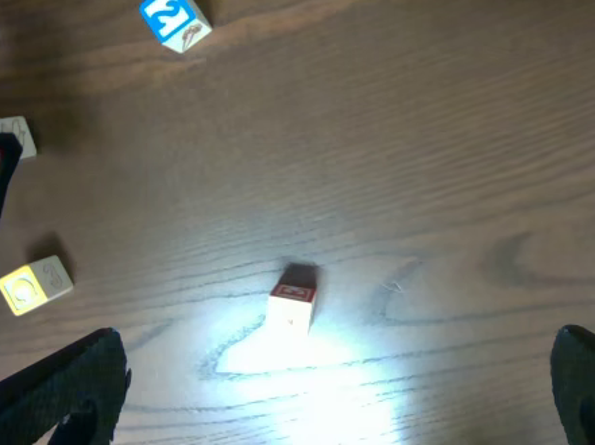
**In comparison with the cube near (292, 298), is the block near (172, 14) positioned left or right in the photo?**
left

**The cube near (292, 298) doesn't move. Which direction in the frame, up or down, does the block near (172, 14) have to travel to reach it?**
down

